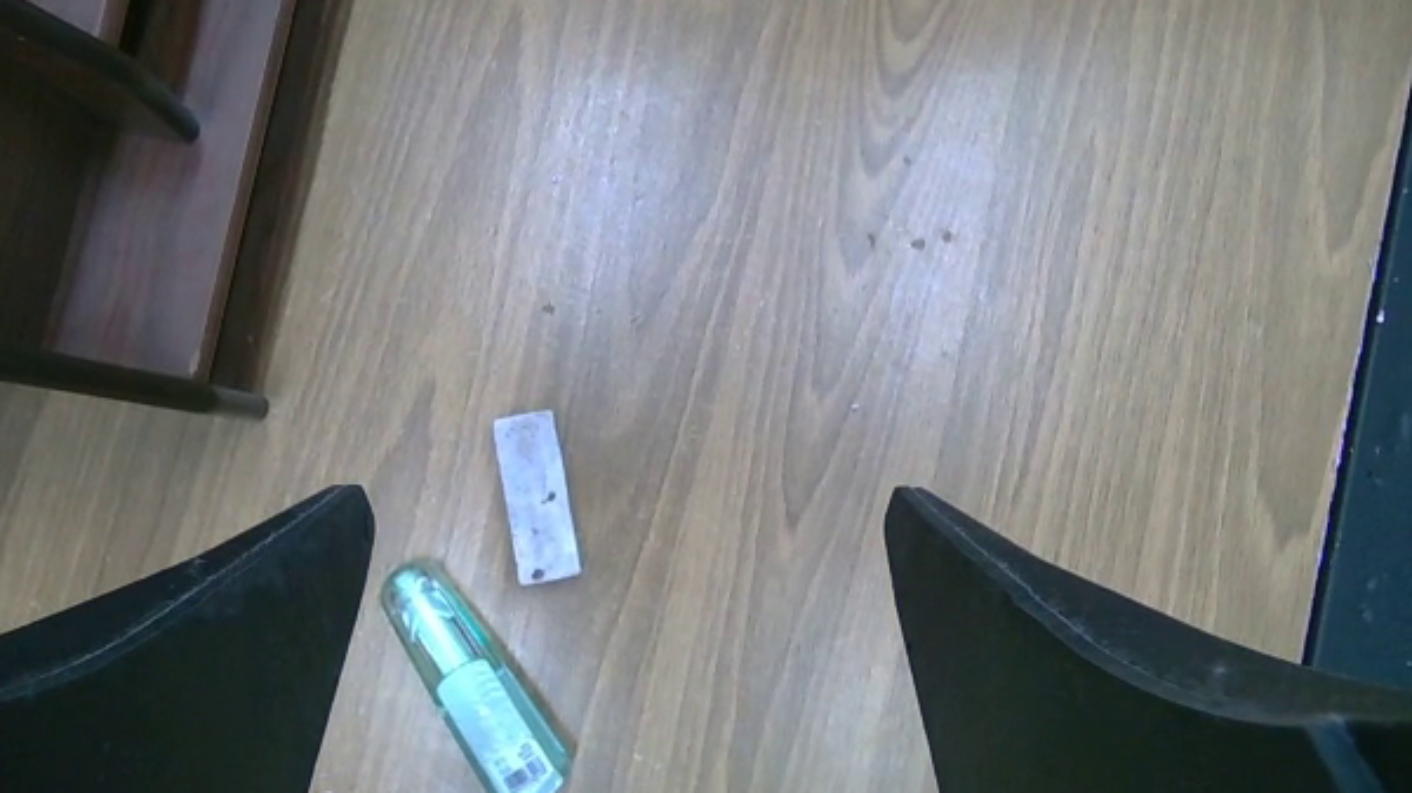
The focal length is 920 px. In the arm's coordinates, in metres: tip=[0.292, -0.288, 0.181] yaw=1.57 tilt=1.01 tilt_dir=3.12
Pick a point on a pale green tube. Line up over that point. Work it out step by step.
Pale green tube: pixel (476, 690)
Spot straight below the gripper: (631, 514)
Gap right in the picture ≈ -0.048 m
Gap up in the picture ≈ -0.056 m
Picture right, in the arm's axes = (cos(yaw), sin(yaw)) = (cos(1.57), sin(1.57)) = (0.001, 1.000)
Picture up, in the arm's axes = (-sin(yaw), cos(yaw)) = (-1.000, 0.001)
Move = gap right × picture right + gap up × picture up = -0.048 × (0.001, 1.000) + (-0.056) × (-1.000, 0.001) = (0.056, -0.048) m
New position = tip + move = (0.292, -0.288) + (0.056, -0.048) = (0.348, -0.336) m
Length of the move = √(0.056² + (-0.048)²) = 0.074 m
Lined up to begin with (within 0.02 m)? 0.074 ≥ 0.02, so no
